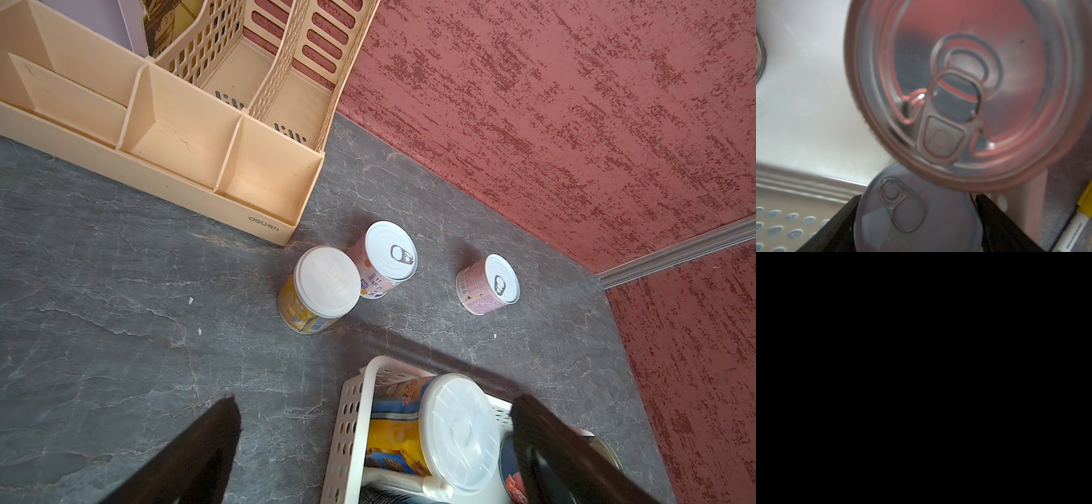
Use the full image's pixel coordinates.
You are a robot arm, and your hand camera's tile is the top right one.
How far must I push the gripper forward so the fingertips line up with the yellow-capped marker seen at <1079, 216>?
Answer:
approximately 37mm
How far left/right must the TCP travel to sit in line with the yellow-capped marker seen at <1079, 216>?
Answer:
180mm to the right
